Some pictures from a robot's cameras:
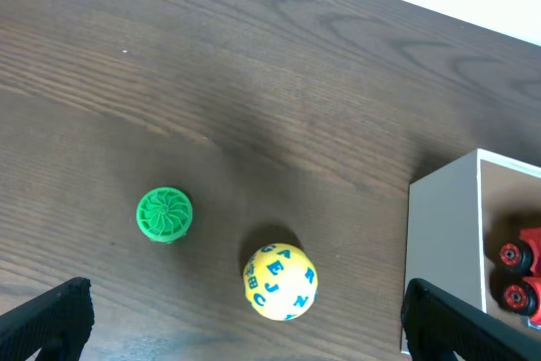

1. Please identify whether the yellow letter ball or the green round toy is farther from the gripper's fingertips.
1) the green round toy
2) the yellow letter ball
1
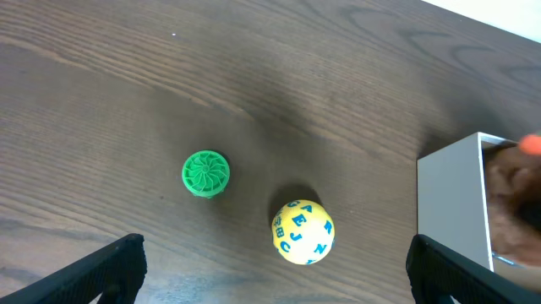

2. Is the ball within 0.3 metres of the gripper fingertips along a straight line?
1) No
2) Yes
2
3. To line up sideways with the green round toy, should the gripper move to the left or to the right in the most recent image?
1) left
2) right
1
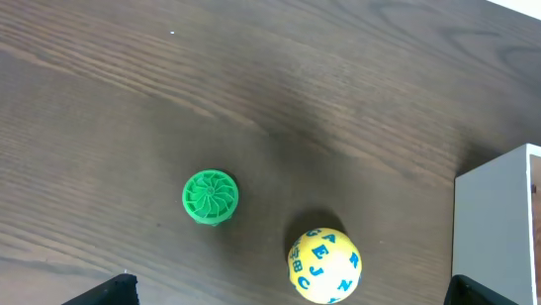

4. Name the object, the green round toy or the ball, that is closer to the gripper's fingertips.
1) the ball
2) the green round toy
1
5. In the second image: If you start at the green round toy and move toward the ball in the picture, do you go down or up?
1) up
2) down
2
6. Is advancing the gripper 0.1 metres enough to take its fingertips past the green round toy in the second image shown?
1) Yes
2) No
2
